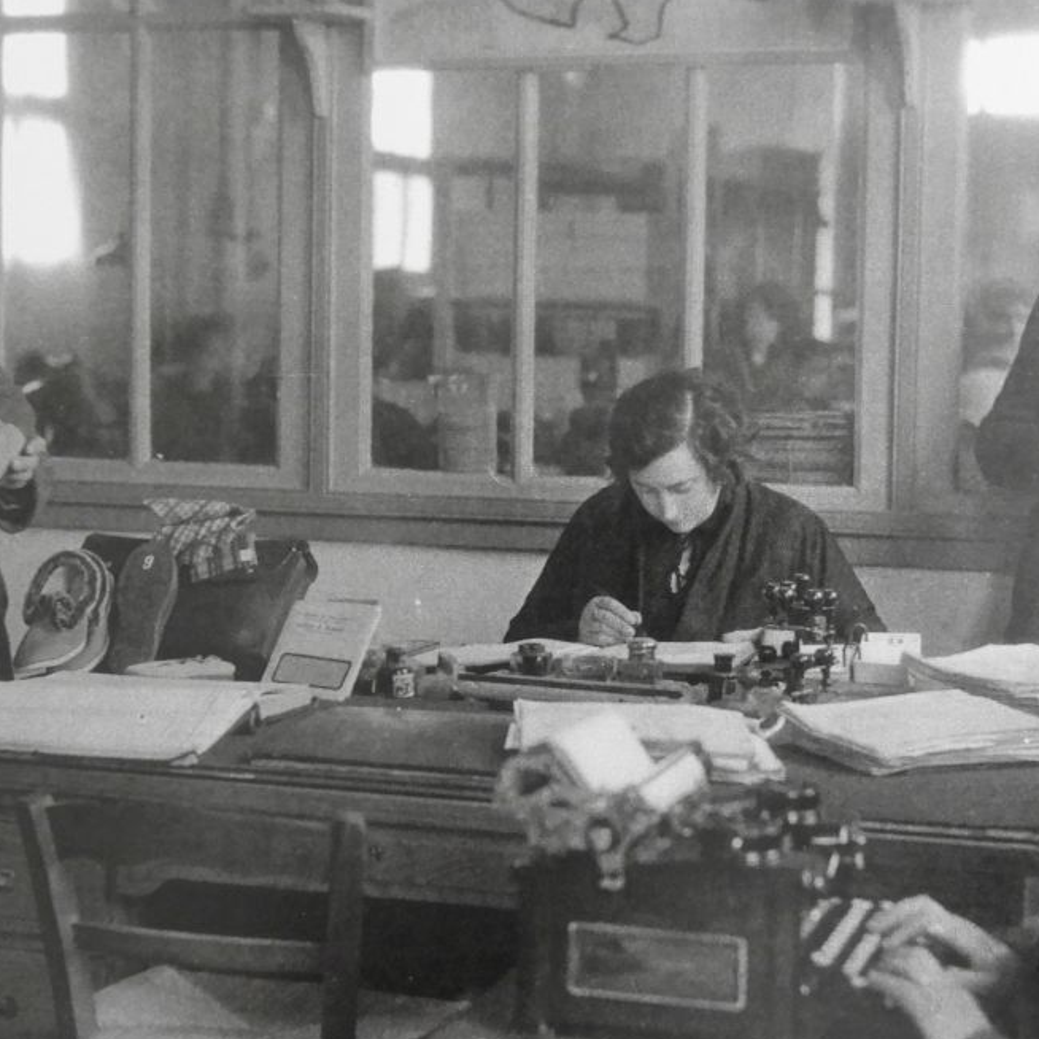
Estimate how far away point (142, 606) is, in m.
2.483
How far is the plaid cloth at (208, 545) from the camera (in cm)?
255.7
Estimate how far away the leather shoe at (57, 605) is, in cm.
248.4
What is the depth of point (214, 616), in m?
2.479
